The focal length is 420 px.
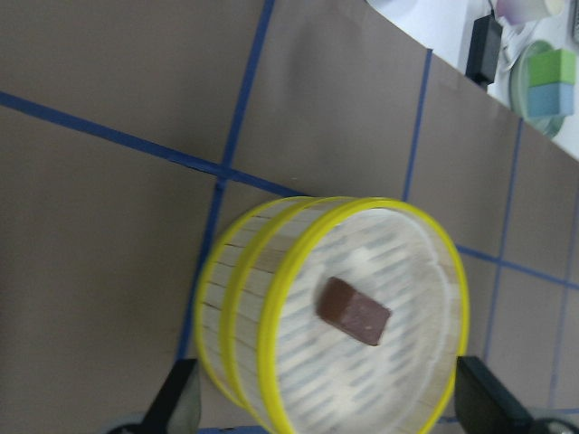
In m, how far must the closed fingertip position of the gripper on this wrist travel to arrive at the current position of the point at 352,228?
0.205

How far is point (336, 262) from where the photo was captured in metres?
0.353

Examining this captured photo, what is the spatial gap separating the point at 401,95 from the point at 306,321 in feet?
1.038

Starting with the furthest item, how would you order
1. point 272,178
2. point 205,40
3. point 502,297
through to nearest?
point 502,297, point 272,178, point 205,40

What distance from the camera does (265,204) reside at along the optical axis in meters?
0.401

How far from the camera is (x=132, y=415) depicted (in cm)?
34.8

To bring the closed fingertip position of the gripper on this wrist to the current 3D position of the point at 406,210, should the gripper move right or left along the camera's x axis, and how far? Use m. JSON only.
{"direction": "right", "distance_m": 0.083}

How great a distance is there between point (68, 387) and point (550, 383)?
0.799 meters

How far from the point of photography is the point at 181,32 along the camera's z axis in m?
0.359

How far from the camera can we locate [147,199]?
0.349 metres

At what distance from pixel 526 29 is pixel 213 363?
814 millimetres

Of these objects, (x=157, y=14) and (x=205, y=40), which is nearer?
(x=157, y=14)

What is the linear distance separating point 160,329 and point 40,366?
90 mm

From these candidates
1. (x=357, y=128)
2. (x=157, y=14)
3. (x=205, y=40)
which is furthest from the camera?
(x=357, y=128)

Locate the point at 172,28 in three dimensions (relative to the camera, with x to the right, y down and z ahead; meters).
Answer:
(-0.103, -0.159, 0.354)

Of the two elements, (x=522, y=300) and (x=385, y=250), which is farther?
(x=522, y=300)

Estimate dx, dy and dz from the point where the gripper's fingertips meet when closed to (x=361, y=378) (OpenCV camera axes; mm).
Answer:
(49, 87, 214)

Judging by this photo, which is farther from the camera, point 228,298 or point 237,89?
point 237,89

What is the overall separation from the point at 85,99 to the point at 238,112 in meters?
0.130

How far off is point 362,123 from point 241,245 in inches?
8.66

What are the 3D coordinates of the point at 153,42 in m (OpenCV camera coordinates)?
(-0.116, -0.144, 0.346)

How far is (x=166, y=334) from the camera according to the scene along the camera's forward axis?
0.362 meters

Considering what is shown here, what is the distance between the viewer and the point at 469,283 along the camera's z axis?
60.9 centimetres

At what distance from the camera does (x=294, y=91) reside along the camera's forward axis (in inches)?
16.75

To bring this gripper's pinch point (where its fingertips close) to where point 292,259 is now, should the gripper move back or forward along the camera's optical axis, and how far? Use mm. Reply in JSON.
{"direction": "forward", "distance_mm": 127}

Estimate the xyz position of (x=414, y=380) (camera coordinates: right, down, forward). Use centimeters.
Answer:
(11.8, 15.9, 40.6)

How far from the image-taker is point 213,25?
375 mm
